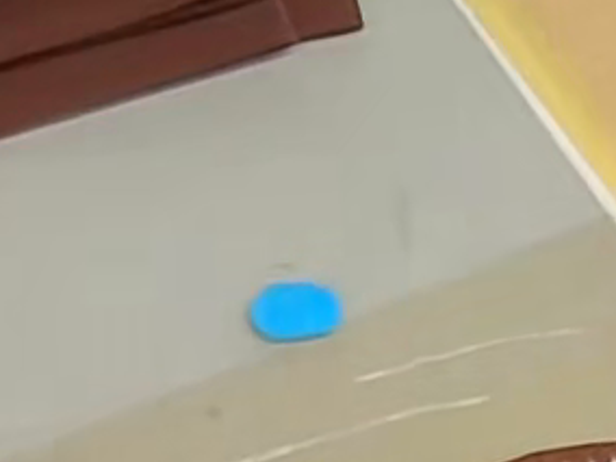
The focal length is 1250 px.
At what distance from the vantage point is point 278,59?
1.260 ft

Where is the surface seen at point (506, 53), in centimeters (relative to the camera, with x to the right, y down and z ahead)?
(6.3, -5.6, 39.2)

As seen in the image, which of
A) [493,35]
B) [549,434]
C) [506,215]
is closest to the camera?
[549,434]

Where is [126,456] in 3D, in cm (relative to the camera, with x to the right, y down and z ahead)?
(-4.4, 5.6, 31.9)

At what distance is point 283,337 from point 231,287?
0.067ft

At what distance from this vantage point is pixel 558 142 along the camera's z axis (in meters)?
0.372

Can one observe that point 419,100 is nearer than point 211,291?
No

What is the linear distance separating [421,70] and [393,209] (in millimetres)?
53

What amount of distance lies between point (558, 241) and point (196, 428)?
113mm

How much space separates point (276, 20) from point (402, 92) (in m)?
0.045

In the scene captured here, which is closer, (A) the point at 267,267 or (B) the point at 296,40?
(A) the point at 267,267

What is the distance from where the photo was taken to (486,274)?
34.8cm

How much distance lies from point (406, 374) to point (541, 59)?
118 mm

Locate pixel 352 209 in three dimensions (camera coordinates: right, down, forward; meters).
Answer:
(0.013, -0.006, 0.359)

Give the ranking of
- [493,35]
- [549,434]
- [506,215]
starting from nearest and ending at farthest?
1. [549,434]
2. [506,215]
3. [493,35]

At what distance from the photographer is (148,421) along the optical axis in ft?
1.067

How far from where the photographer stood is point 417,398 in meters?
0.331

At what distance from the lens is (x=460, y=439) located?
0.324 m

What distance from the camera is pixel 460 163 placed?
36.8cm

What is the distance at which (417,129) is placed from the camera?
0.374 m

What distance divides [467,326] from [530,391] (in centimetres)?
2.5

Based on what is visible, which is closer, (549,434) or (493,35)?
(549,434)

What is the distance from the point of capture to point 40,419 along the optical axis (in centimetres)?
32.3
